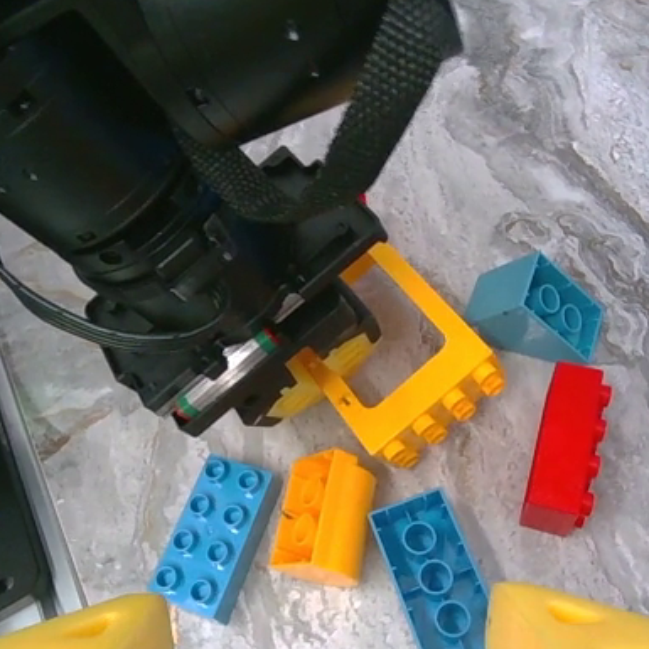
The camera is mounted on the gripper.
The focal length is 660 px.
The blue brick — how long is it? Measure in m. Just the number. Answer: 0.063
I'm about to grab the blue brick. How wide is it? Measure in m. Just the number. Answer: 0.036
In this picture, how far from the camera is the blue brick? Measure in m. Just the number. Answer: 0.273
